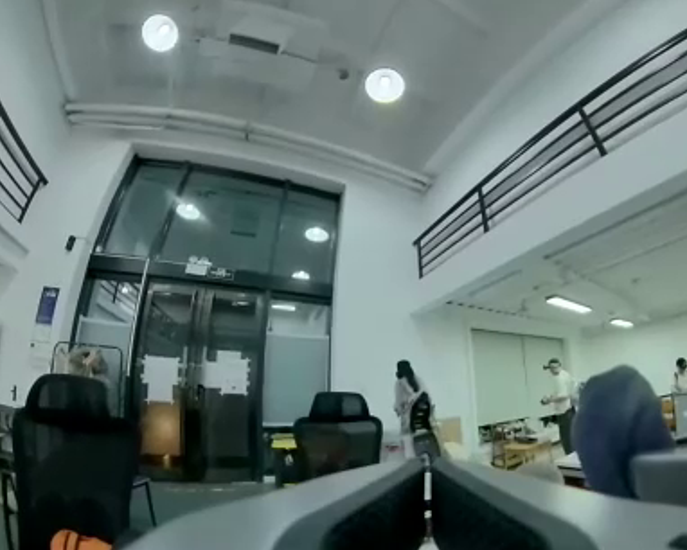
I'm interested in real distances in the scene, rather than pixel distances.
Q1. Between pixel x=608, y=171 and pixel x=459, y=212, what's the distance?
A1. 2.24 meters

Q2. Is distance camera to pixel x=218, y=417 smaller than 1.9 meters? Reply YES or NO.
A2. NO

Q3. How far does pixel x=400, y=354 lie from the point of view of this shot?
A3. 3.81 meters

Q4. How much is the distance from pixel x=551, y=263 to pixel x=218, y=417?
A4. 4.53 meters

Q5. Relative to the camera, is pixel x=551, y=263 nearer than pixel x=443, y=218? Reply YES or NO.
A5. YES

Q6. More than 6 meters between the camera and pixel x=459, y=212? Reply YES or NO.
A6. NO

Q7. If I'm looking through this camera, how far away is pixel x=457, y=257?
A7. 3.21 meters

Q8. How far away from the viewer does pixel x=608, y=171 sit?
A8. 1.44 meters

